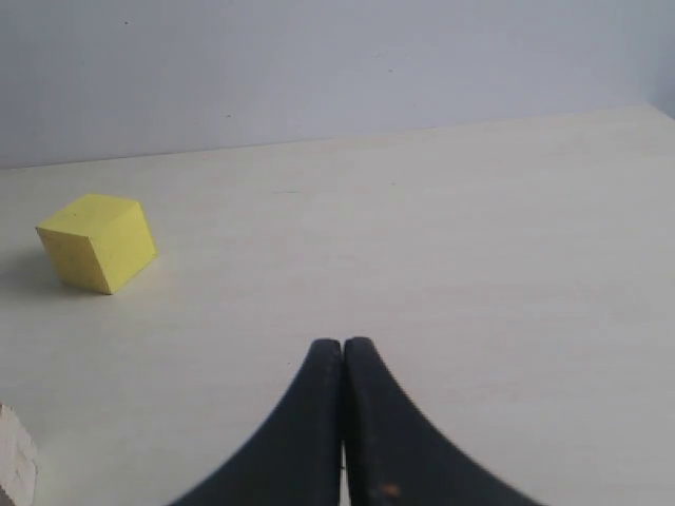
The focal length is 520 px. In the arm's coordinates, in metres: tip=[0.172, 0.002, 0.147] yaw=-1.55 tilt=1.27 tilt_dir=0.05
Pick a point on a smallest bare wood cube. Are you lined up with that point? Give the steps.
Smallest bare wood cube: pixel (17, 448)
Going straight down, the gripper lands: below the image
Offset right in the image ≈ -0.192 m
Offset up in the image ≈ 0.085 m
Image right, in the arm's axes = (cos(yaw), sin(yaw)) = (cos(-1.55), sin(-1.55)) = (0.021, -1.000)
Image up, in the arm's axes = (-sin(yaw), cos(yaw)) = (1.000, 0.021)
Move = offset right · image right + offset up · image up = -0.192 · (0.021, -1.000) + 0.085 · (1.000, 0.021) = (0.081, 0.194) m
Goal = tip + move = (0.172, 0.002) + (0.081, 0.194) = (0.253, 0.196) m
Distance to move = √(0.081² + 0.194²) = 0.210 m
Lined up (within 0.02 m)? 0.210 ≥ 0.02, so no
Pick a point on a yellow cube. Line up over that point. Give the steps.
Yellow cube: pixel (97, 239)
Going straight down, the gripper lands: below the image
Offset right in the image ≈ -0.204 m
Offset up in the image ≈ 0.256 m
Image right, in the arm's axes = (cos(yaw), sin(yaw)) = (cos(-1.55), sin(-1.55)) = (0.021, -1.000)
Image up, in the arm's axes = (-sin(yaw), cos(yaw)) = (1.000, 0.021)
Move = offset right · image right + offset up · image up = -0.204 · (0.021, -1.000) + 0.256 · (1.000, 0.021) = (0.252, 0.209) m
Goal = tip + move = (0.172, 0.002) + (0.252, 0.209) = (0.424, 0.211) m
Distance to move = √(0.252² + 0.209²) = 0.327 m
Lined up before the move (within 0.02 m)? 0.327 ≥ 0.02, so no
